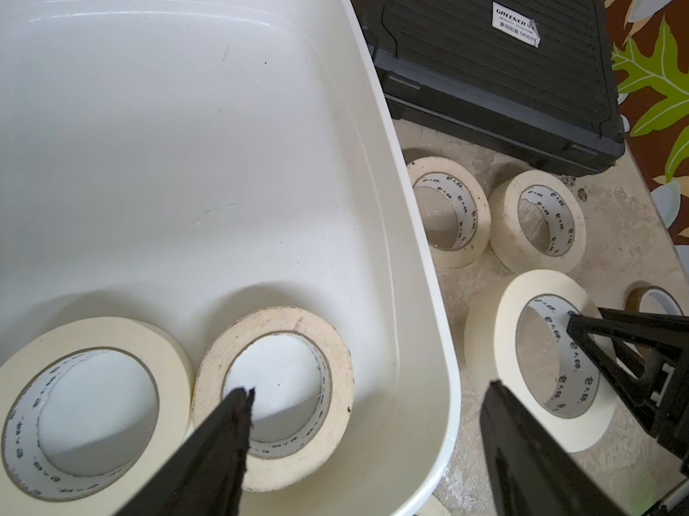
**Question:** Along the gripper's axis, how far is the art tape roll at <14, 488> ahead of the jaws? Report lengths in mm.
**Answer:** 48 millimetres

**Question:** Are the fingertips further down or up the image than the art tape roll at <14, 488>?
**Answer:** up

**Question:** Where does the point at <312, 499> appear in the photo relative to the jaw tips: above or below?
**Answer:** below

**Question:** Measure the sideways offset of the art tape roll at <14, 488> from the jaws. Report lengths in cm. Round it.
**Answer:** left: 21 centimetres

